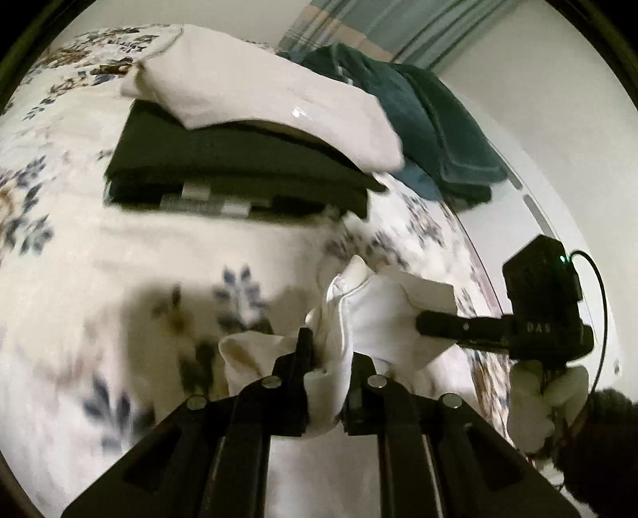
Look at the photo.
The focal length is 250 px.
Which is closer: the dark teal towel at <431, 119>, the point at <446, 383>?
=> point at <446, 383>
Checking: how far is the point at <207, 372> from my camera right now? Report lengths in cm. Leave out the unit.
=> 20
I need to know which is nearer the camera, the point at <493, 262> or the point at <357, 184>.
=> point at <357, 184>
I want to know how far the point at <471, 259> is from the camera. Report lengths in cm. Leave out the unit.
=> 76
How far away does the point at <187, 244> sit from the point where this was shot? Report lengths in cm. Leave out the unit.
=> 26
Could you tell me how far apart the point at <493, 262> and the dark teal towel at <431, 119> really are? Report lengths in cm. Leave out the unit.
=> 60
